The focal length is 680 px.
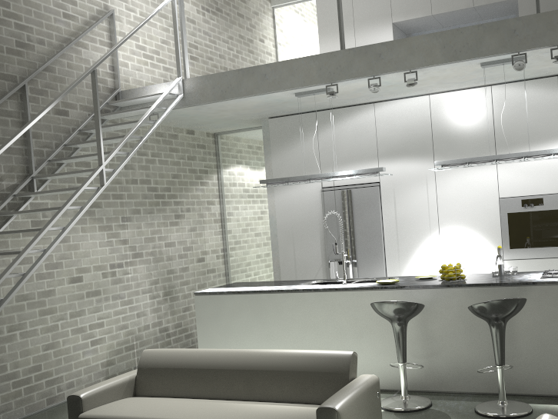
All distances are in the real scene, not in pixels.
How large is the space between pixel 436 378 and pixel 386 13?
6.19 metres

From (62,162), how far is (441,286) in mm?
3952

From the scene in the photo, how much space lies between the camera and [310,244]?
28.3 ft

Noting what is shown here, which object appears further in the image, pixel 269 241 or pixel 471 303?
pixel 269 241

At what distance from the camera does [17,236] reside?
21.4 ft

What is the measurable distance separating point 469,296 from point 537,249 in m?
1.96

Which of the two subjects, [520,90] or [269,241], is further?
[269,241]

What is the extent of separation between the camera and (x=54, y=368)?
6.78 metres

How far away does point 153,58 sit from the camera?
874cm

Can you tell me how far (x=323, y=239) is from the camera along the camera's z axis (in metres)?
8.55

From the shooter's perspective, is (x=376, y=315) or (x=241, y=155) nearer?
(x=376, y=315)

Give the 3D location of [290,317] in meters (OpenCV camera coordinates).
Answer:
(0.11, 1.06, 6.67)

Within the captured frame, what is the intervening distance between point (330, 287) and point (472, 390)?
1.58m

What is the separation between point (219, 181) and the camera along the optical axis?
994 centimetres

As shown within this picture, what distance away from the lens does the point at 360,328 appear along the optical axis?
20.9 ft

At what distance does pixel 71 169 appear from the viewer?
724 cm

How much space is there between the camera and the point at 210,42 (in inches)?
397

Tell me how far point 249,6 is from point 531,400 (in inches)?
313

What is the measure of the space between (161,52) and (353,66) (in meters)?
3.17

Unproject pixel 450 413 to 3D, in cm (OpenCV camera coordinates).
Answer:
(139, 165, 542)

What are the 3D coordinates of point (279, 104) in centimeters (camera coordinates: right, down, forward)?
(1, -121, 792)

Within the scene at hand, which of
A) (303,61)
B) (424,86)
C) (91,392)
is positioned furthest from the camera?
(424,86)

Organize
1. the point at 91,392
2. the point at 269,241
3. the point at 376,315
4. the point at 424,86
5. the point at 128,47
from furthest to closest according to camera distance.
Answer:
the point at 269,241 → the point at 128,47 → the point at 424,86 → the point at 376,315 → the point at 91,392
